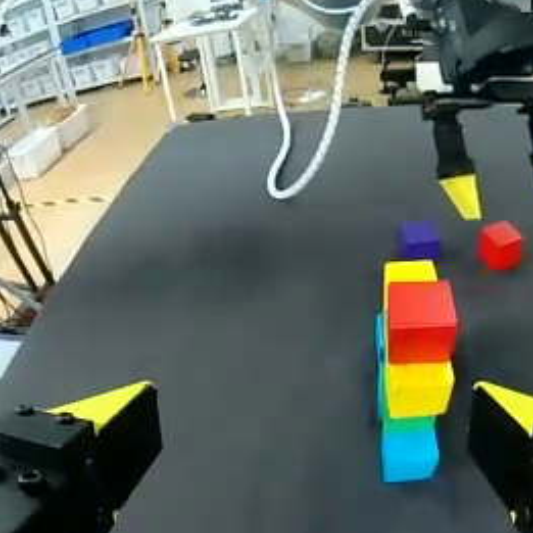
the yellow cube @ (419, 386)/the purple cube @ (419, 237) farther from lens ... The purple cube
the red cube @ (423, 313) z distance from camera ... 19.2 centimetres
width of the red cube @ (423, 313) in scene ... 3.3 centimetres
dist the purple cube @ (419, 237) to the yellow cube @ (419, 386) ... 20.0 centimetres
